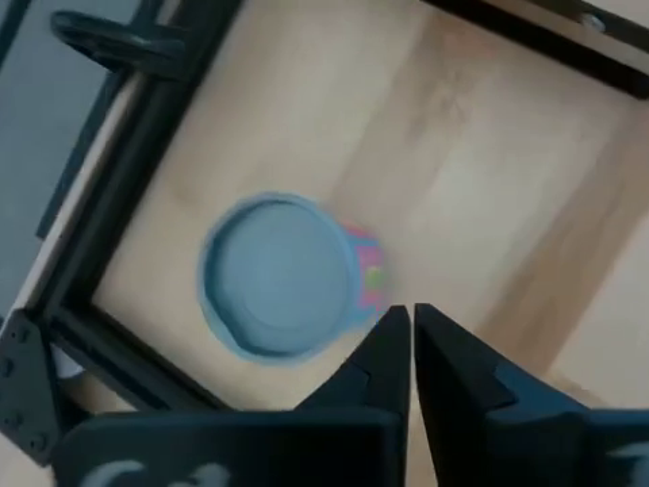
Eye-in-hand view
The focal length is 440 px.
i need the depth for the spot at 77,411
Use inches.
10.1

What's the as-the-crow-flies distance from the spot at 227,29 to the spot at 210,199? Use inches.
3.7

Taking 25 inches as the threshold, is the spot at 210,199 beyond it from the camera?
No.

camera to the spot at 227,29 distance pls
Use inches.
9.8

What depth would a depth sensor at the camera report for the spot at 164,374? Use inches.
9.7

Say the depth of the spot at 75,238. Use inches.
10.3

